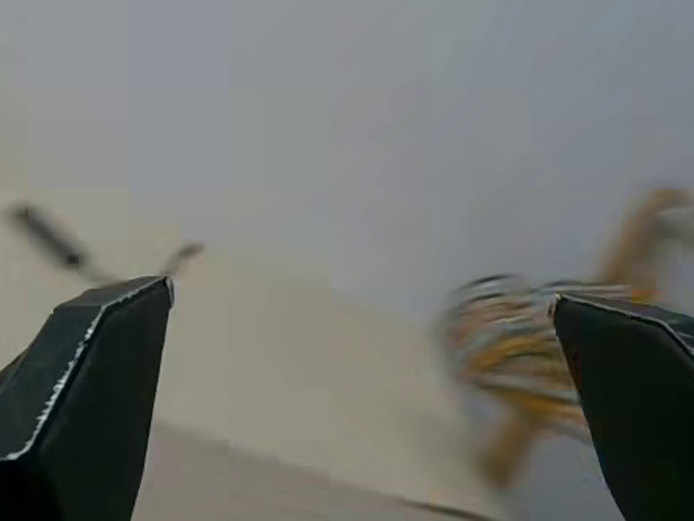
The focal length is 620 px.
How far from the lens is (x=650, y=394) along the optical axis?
80 mm

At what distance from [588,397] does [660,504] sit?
0.020 m

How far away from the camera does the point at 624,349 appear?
0.284 feet

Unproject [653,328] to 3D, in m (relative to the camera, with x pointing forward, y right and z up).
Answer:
(0.080, 0.039, -0.009)

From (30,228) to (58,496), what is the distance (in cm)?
55.8

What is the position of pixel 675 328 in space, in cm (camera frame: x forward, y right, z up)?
(7.8, 4.1, -0.8)

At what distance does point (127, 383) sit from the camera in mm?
79

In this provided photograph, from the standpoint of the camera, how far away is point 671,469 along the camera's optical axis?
0.251 feet

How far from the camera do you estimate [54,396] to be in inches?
2.42

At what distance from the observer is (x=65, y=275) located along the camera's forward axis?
1.649 feet

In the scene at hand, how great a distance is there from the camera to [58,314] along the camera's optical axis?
7.6 centimetres

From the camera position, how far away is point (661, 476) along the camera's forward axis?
7.8cm

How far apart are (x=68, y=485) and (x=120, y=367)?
0.057 feet

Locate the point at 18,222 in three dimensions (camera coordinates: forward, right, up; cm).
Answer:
(55.2, -30.1, 3.5)

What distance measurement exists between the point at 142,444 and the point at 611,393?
2.65 inches

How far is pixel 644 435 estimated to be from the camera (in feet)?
0.269
